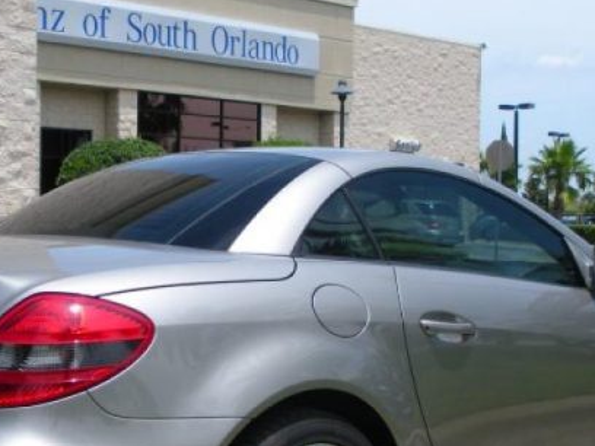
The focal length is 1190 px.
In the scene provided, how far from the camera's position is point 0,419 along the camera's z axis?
9.67 ft

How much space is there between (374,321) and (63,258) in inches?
37.5

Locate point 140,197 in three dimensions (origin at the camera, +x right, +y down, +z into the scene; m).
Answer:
(-0.55, -0.09, 4.15)

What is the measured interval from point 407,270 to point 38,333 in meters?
1.35

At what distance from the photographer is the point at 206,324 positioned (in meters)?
3.21

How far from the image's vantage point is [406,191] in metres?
4.22

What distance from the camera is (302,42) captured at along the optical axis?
29113 mm

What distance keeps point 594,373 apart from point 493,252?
1.91 feet

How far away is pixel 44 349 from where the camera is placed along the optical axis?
301cm

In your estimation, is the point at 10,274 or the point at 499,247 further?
the point at 499,247

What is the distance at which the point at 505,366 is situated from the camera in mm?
4025

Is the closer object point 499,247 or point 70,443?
point 70,443

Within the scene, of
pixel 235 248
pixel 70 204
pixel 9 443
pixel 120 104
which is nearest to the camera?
pixel 9 443

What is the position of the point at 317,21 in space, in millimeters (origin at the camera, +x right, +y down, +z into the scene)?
(480, -4979, 29629)

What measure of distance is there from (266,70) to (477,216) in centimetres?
2457

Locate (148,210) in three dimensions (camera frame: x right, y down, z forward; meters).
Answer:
(-0.50, -0.04, 3.98)

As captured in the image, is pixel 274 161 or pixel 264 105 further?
pixel 264 105

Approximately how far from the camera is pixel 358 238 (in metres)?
3.89

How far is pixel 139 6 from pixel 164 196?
73.2 feet

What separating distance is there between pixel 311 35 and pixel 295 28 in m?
0.49

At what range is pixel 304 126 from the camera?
30.5 metres

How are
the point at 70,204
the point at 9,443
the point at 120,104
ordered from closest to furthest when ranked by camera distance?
the point at 9,443
the point at 70,204
the point at 120,104

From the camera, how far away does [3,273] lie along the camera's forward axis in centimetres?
318
